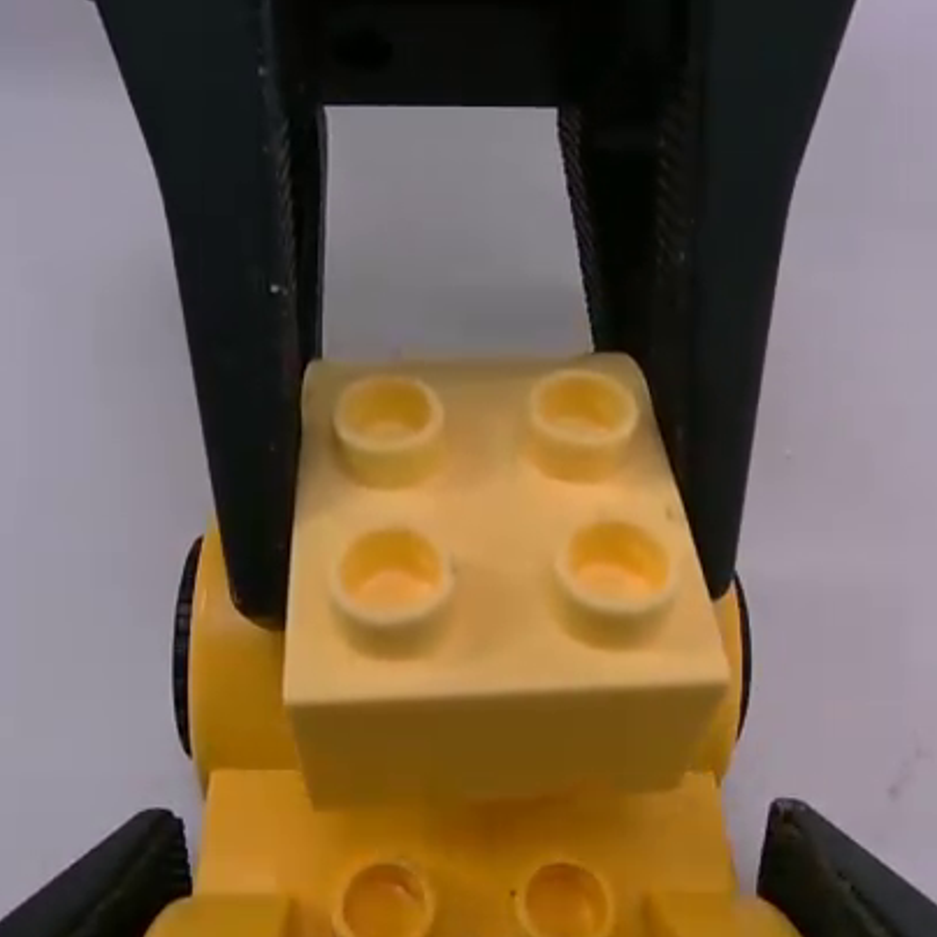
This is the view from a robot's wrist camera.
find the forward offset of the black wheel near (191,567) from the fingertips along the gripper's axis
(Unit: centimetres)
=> Looks like 1.4 centimetres.
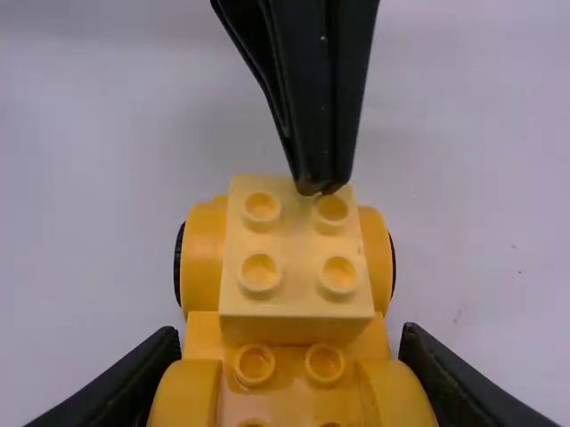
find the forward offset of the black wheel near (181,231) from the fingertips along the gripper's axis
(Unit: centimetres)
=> Looks like 1.5 centimetres.
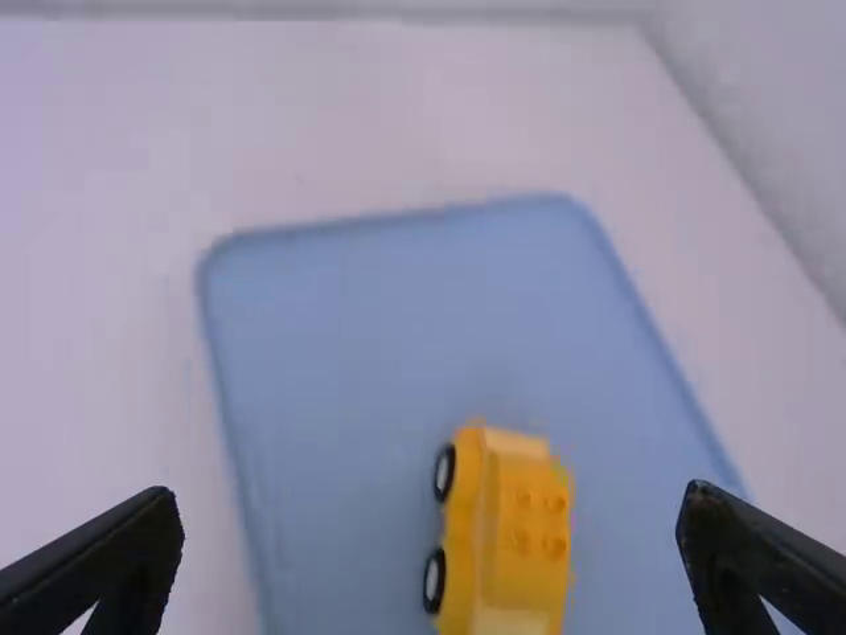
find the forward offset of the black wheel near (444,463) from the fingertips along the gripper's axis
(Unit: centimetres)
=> Looks like 12.9 centimetres.
